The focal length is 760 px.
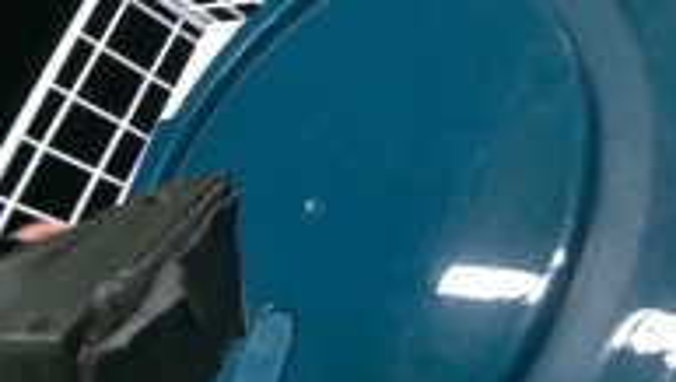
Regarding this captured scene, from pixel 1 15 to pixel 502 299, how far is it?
120.0 centimetres

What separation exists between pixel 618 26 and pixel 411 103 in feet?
0.14

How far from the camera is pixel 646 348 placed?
9.2cm

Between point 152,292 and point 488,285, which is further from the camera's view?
point 488,285

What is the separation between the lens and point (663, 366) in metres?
0.09

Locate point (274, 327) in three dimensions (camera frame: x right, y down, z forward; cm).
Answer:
(-1.1, 2.5, 14.7)

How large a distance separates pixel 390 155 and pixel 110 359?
8.2 centimetres

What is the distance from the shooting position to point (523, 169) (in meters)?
0.12

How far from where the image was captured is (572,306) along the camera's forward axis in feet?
0.34

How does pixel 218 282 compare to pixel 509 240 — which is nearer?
pixel 218 282

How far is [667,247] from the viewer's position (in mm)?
96

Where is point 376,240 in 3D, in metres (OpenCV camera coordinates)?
(0.007, 0.009, 0.137)

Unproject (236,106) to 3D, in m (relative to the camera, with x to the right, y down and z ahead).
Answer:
(-0.024, -0.021, 0.194)

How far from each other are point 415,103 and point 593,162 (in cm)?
4.5

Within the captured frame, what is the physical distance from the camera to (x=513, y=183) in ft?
0.39

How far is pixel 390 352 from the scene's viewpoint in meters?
0.12

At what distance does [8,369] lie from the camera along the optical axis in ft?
0.22

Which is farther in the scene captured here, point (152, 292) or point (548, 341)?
point (548, 341)

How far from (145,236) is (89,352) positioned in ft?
0.06

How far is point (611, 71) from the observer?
115mm
